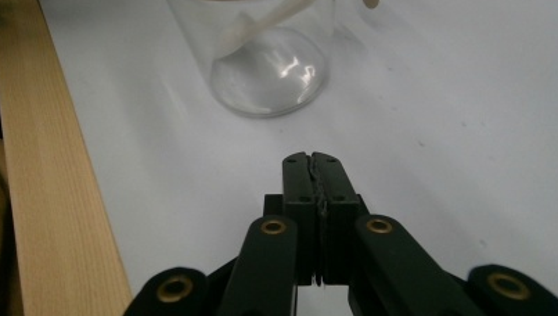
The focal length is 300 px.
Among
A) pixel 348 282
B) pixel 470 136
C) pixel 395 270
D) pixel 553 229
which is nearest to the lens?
pixel 395 270

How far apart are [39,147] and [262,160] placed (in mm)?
134

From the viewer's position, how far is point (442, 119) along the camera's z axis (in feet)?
0.54

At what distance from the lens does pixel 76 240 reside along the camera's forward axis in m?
0.15

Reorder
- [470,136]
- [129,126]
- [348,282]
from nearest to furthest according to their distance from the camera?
[348,282] → [470,136] → [129,126]

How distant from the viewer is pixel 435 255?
0.441ft

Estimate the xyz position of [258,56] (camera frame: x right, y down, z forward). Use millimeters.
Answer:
(-13, -64, 189)

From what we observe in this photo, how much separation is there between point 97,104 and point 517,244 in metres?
0.24

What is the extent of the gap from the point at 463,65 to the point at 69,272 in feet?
0.79

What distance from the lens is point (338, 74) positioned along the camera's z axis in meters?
0.18

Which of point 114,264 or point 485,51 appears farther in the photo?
point 485,51

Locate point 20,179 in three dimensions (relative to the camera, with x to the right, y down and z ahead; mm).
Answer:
(-145, 12, 170)

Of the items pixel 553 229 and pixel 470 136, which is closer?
pixel 553 229

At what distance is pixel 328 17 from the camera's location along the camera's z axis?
20.6cm

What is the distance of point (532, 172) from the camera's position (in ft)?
0.48

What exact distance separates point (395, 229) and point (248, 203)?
0.312ft

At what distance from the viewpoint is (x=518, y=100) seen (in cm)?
16.6

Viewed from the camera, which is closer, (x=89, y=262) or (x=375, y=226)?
(x=375, y=226)

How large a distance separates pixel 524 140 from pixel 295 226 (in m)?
0.15

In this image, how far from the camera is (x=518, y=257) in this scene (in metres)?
0.13

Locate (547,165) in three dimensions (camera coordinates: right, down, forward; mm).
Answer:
(135, 4, 148)

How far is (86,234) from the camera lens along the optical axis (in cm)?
15.2
